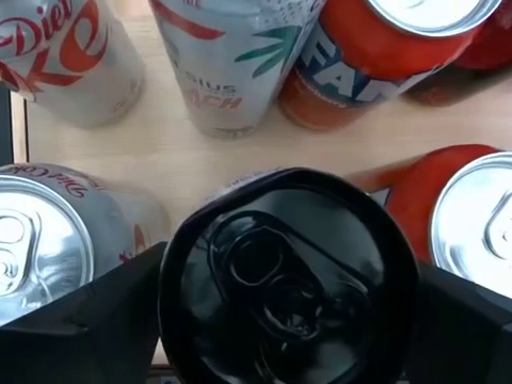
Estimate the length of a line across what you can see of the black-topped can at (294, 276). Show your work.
Physical span ≈ 6.2 cm
Opposite edges: (160, 276), (417, 276)
Span in the image = 417 - 160 = 257 px
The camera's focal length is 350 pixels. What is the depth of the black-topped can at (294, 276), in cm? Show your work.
Depth = focal length · physical span / span in the image = 350 · 6.2 / 257 = 8.4 cm
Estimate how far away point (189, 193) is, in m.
0.224
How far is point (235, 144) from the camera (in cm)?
22.7
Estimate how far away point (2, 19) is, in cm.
10.7
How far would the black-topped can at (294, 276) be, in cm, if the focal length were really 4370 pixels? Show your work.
Depth = focal length · physical span / span in the image = 4370 · 6.2 / 257 = 105.4 cm
